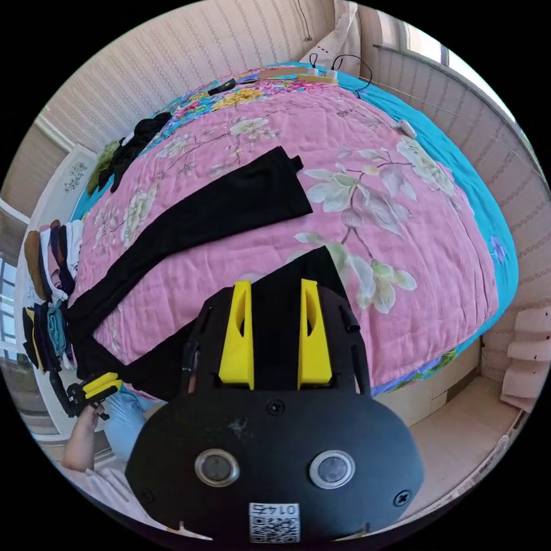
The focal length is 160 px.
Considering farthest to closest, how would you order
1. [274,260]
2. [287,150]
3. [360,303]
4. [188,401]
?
[287,150] → [274,260] → [360,303] → [188,401]

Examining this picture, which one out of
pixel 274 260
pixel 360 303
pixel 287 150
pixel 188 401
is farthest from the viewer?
pixel 287 150

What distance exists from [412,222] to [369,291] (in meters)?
0.130

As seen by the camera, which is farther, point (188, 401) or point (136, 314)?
point (136, 314)

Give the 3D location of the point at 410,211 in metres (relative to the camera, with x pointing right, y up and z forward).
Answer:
(0.197, 0.103, 0.175)

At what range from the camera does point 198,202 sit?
0.748 ft

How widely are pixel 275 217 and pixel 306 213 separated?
0.135 feet

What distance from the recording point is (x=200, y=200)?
228 millimetres

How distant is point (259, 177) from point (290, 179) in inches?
1.86

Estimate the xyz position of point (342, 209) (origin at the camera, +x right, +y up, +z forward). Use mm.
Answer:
(89, 97, 195)

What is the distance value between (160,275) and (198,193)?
15.3 cm

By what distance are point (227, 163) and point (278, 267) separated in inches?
9.59

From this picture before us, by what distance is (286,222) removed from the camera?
8.11 inches

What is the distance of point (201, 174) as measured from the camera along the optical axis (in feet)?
0.875

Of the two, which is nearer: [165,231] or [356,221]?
[356,221]

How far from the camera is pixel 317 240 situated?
0.194 m

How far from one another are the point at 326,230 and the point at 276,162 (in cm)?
13.5

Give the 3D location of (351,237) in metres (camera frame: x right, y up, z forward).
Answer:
(0.094, 0.055, 0.186)

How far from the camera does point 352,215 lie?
19.1 centimetres

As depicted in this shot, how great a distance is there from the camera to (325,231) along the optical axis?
0.195m

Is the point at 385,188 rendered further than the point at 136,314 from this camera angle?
No

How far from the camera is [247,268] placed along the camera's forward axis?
0.662 feet

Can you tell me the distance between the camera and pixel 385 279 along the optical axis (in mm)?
163
